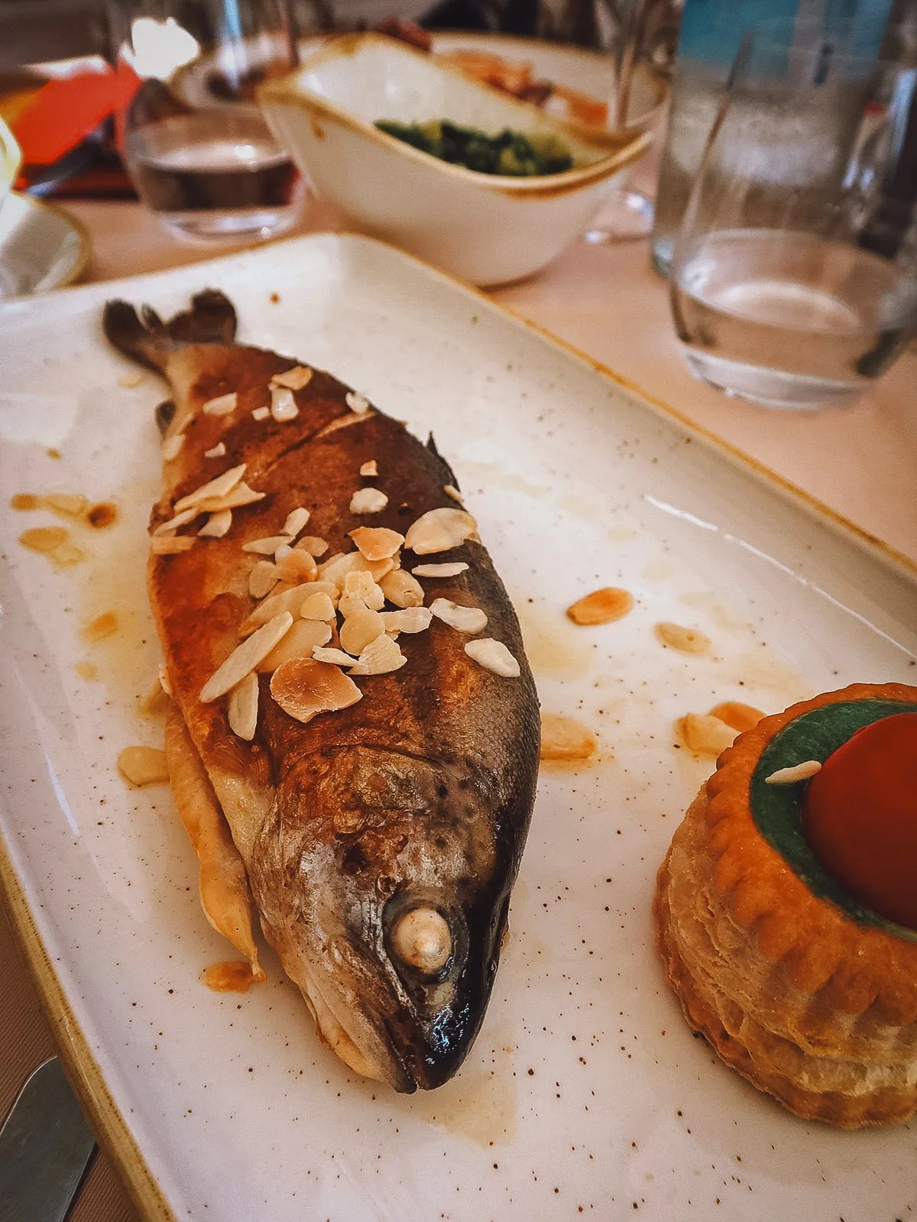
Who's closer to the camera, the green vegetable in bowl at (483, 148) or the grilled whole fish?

The grilled whole fish

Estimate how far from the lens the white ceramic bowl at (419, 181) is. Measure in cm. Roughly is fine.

39 cm

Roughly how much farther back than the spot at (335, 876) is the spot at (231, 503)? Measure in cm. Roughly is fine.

8 cm

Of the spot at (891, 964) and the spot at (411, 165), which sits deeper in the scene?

The spot at (411, 165)

